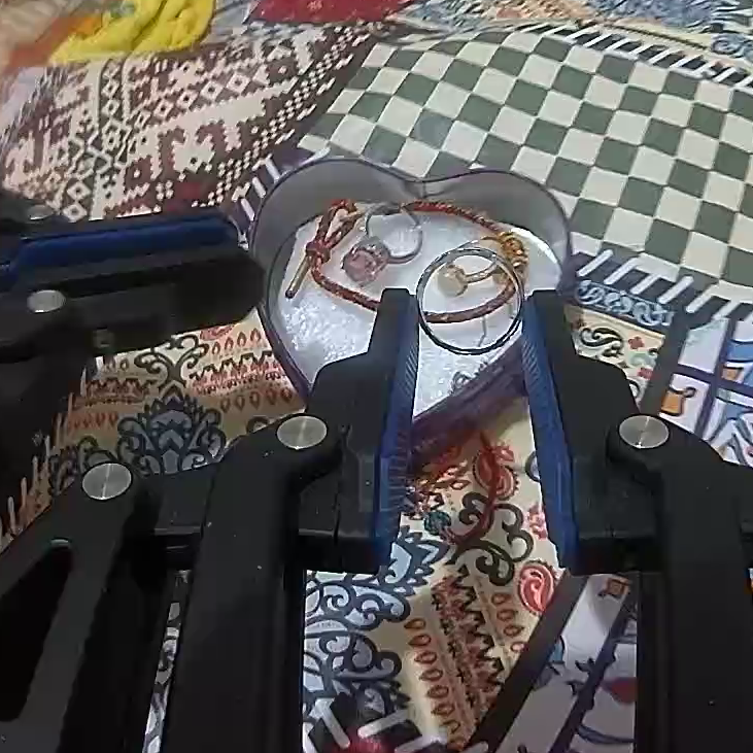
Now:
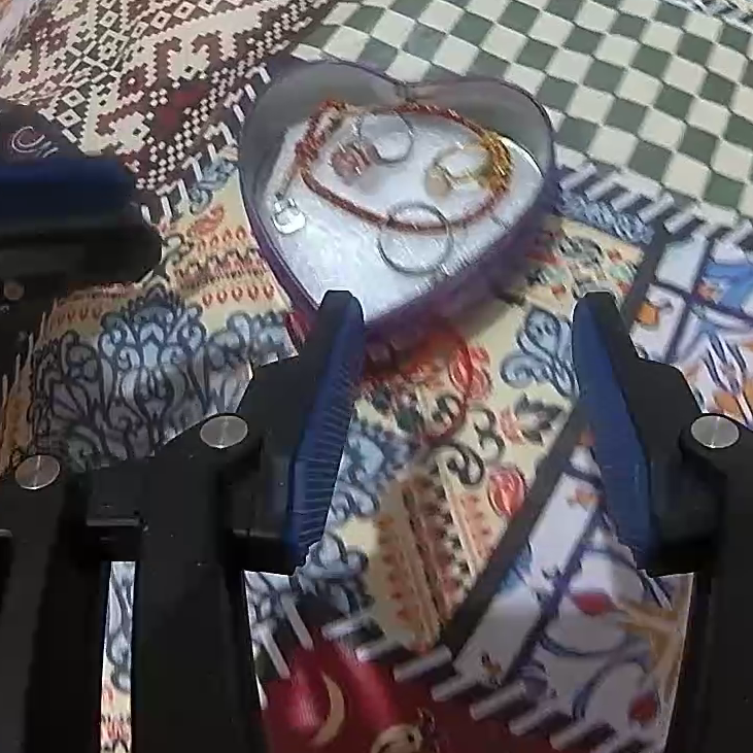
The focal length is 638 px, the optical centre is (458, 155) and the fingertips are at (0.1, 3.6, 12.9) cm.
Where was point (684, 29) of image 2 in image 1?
[694, 100]
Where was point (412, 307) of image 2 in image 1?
[434, 410]
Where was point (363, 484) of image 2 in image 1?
[393, 588]
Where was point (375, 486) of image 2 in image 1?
[405, 589]
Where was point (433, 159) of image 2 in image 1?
[446, 256]
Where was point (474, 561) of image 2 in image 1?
[507, 657]
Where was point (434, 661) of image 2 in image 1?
out of view
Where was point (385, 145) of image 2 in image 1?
[397, 243]
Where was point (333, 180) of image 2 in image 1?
[345, 283]
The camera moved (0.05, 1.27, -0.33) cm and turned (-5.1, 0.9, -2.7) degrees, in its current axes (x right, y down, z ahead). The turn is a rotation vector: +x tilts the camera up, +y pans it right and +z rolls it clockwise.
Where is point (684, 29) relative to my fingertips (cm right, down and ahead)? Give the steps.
Same point in image 1: (694, 100)
Lens distortion: too large to triangulate
Depth ≈ 25.4 cm
Right of the camera ≈ 9.6 cm
Down from the camera ≈ -5.3 cm
Offset = (right, down, depth) − fingertips = (9.6, -5.3, 25.4) − (0.1, 3.6, 12.9) = (9.5, -8.9, 12.5) cm
Would the fingertips close on that exact spot? no
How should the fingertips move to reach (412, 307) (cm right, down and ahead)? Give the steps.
Same point in image 1: (434, 410)
Lens distortion: too large to triangulate
Depth ≈ 16.2 cm
Right of the camera = (x − centre x) × depth / focal length = (412 − 458) × 16.2 / 638 = -1.2 cm
Down from the camera = (y − centre y) × depth / focal length = (307 − 155) × 16.2 / 638 = 3.9 cm
Offset = (right, down, depth) − fingertips = (-1.2, 3.9, 16.2) − (0.1, 3.6, 12.9) = (-1.3, 0.3, 3.3) cm
Would the fingertips close on that exact spot? no
